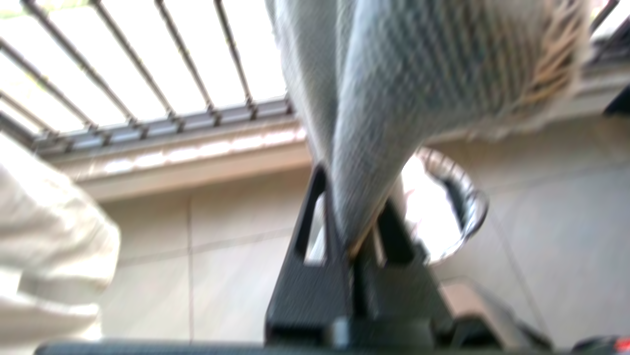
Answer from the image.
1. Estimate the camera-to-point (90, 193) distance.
About 1.42 metres
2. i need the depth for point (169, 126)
About 1.34 metres
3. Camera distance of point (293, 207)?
About 1.44 metres
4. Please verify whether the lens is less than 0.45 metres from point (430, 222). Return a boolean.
False
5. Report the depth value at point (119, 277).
About 1.34 metres
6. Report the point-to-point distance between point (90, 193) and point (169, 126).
About 0.49 metres
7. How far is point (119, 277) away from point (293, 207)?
About 0.80 metres
